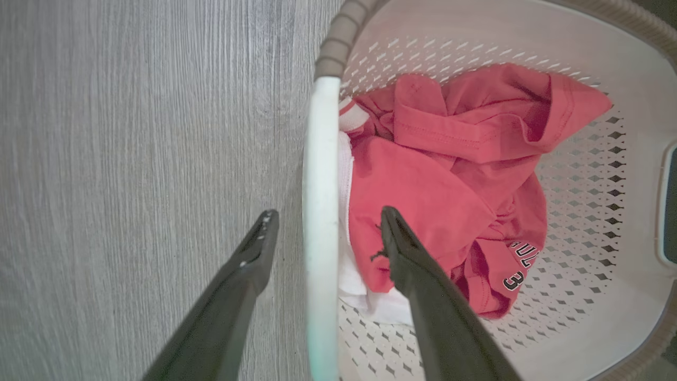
Point [226, 41] closer than 120 mm to the lens?
Answer:
No.
Point [516, 266] — depth?
Answer:
In this image, the depth of point [516, 266] is roughly 242 mm.
Work out how far point [47, 244] is from the camera's viewpoint.
Answer:
From the lens, point [47, 244] is about 188 mm away.
How far back from the lens is point [293, 259]?
Answer:
From the viewpoint of this photo, point [293, 259] is 240 mm away.
